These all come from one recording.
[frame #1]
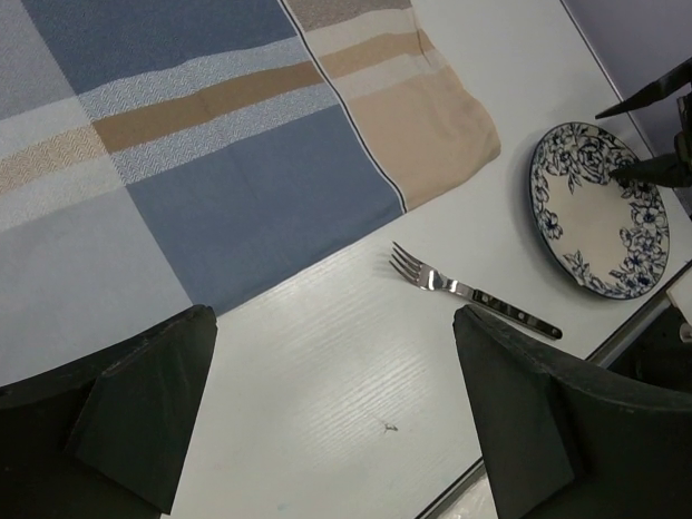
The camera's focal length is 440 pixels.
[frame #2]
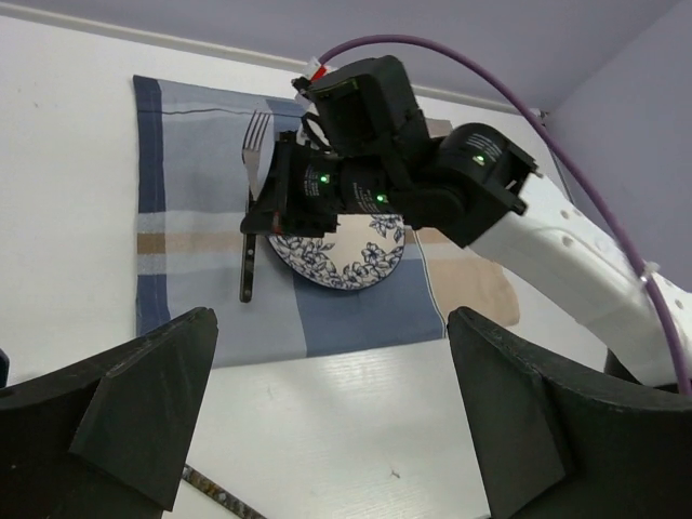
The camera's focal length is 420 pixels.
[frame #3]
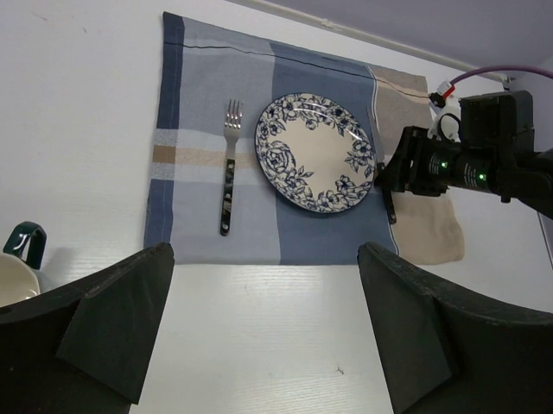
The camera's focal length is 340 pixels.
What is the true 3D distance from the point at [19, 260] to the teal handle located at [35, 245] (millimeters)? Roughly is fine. 36
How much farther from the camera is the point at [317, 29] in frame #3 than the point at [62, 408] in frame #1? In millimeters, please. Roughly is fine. 583
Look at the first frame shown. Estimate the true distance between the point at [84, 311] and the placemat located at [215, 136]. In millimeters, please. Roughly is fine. 169
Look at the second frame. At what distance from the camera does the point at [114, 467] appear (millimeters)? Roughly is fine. 85
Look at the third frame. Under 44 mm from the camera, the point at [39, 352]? no
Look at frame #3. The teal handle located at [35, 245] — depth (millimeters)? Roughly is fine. 327
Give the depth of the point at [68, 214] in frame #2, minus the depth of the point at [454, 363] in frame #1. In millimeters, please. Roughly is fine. 71
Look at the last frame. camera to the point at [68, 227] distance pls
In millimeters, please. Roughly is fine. 408
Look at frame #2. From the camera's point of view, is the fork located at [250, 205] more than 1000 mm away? no
